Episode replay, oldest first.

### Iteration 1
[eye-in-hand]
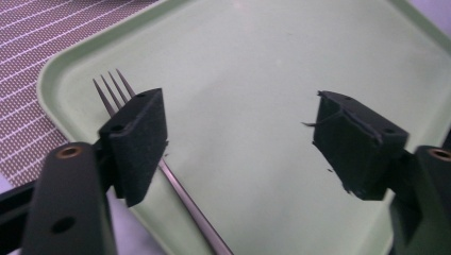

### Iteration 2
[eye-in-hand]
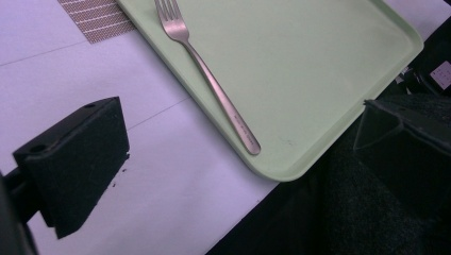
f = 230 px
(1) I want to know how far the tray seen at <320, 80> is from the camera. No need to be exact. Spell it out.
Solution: Twenty-six centimetres
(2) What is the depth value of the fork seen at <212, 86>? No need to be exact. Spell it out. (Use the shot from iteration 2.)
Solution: Twenty-one centimetres
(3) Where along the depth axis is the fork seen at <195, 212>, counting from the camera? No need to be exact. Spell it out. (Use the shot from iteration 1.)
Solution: Sixteen centimetres
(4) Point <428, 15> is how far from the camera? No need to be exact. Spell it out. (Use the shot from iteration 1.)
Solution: Thirty-one centimetres
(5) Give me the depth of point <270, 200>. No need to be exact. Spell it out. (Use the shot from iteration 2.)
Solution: Twenty-one centimetres
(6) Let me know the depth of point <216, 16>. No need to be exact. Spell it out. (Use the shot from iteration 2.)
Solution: Twenty-six centimetres
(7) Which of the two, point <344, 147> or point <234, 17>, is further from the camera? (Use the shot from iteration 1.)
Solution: Point <234, 17>
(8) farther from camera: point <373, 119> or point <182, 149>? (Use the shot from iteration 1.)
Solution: Point <182, 149>
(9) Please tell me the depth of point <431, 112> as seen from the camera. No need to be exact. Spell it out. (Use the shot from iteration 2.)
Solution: Twenty-six centimetres
